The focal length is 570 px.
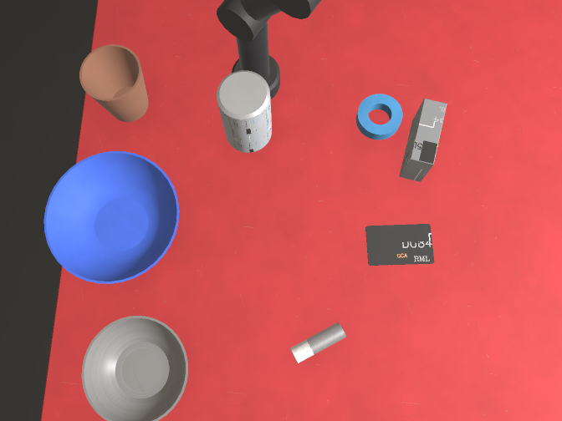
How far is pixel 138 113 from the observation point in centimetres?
79.8

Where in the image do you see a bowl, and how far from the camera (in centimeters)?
(111,217), 77.5 centimeters

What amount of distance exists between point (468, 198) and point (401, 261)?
0.420 ft

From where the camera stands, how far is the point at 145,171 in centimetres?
76.2

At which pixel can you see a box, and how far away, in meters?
[423,140], 0.729 meters

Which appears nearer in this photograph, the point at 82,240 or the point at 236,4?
the point at 236,4

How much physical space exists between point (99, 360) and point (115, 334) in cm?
3.8

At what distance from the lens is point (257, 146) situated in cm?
78.3

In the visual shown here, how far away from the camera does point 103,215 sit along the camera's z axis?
0.776 m

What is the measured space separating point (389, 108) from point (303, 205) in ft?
0.593

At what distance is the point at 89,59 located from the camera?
0.740 m

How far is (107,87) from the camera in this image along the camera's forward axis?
2.627 ft

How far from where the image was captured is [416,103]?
2.692 feet

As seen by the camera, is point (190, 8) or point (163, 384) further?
point (190, 8)

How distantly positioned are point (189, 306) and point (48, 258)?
0.873 meters

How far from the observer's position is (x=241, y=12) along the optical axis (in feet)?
2.033

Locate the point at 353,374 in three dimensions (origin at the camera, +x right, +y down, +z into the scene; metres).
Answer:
(0.091, 0.207, 0.725)

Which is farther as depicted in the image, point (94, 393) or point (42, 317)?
point (42, 317)

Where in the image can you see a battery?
[318, 342]

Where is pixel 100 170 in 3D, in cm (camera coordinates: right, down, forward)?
(-24.7, -5.4, 76.6)
